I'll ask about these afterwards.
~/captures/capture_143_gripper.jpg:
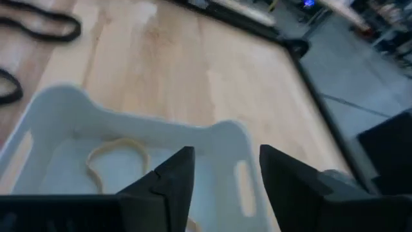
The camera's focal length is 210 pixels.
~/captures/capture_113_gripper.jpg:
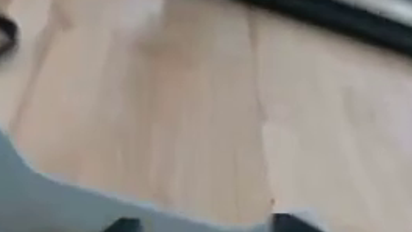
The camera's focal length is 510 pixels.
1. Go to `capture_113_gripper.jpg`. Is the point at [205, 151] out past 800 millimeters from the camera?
no
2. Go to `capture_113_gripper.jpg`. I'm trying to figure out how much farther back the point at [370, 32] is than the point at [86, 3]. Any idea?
My estimate is 153 millimeters.
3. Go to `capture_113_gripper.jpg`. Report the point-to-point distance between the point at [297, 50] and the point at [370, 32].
125 millimeters
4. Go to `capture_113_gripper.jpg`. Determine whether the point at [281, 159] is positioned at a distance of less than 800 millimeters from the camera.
yes
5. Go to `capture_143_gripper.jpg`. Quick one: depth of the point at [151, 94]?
It's 305 millimeters away.
